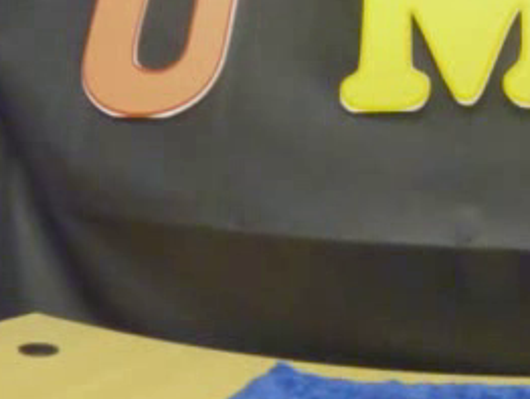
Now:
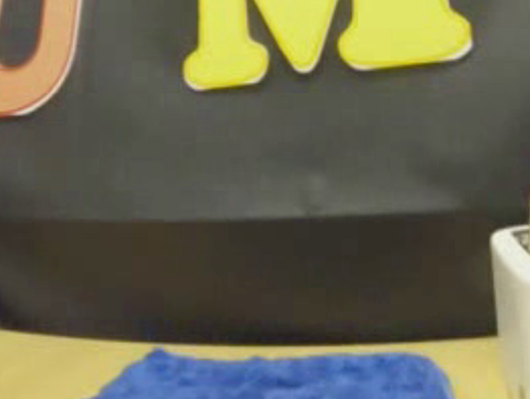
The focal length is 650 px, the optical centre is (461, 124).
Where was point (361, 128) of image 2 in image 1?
[519, 164]
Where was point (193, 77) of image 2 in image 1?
[349, 100]
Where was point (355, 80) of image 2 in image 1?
[517, 116]
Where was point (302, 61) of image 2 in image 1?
[465, 94]
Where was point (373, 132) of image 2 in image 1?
out of view
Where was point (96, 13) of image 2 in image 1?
[249, 24]
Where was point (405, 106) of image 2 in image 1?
out of view
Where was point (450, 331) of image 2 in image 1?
out of view
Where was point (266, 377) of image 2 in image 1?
out of view
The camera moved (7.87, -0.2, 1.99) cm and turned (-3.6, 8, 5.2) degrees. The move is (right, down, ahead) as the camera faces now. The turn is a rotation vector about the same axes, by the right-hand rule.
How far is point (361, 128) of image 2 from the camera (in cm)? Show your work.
Same point in image 1: (519, 164)
Lens distortion: too large to triangulate
Depth by eye ~ 70.4 cm
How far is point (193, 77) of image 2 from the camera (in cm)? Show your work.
Same point in image 1: (349, 100)
Lens distortion: too large to triangulate
Depth by eye ~ 74.1 cm
